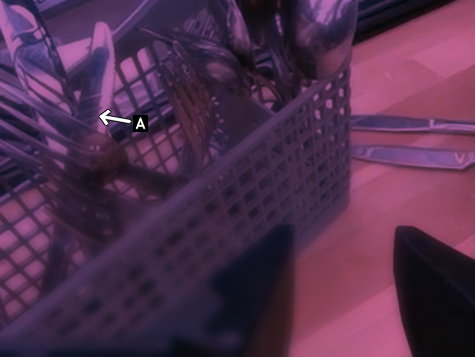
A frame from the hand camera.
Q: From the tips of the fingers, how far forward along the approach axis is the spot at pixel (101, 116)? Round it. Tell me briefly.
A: Something like 0.11 meters.
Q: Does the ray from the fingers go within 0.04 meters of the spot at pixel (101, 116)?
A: No
